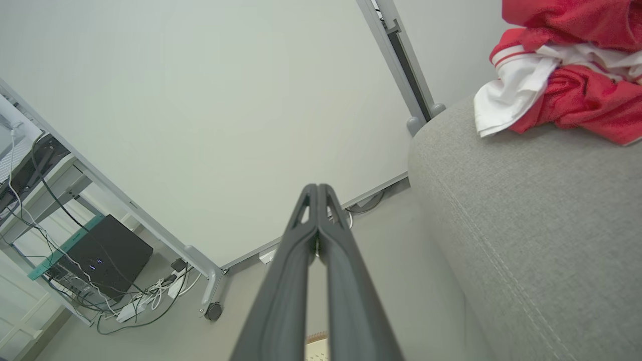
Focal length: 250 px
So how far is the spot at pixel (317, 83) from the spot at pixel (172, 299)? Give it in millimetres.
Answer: About 1287 millimetres apart.
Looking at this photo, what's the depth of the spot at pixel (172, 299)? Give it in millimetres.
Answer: About 1241 millimetres from the camera.
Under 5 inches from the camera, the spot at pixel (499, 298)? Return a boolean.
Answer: false
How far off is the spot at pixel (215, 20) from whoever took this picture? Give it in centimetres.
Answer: It's about 60.2 centimetres away.
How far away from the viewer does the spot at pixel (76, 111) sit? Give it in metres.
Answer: 0.711 metres from the camera.
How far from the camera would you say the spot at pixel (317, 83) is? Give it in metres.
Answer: The depth is 0.680 metres.
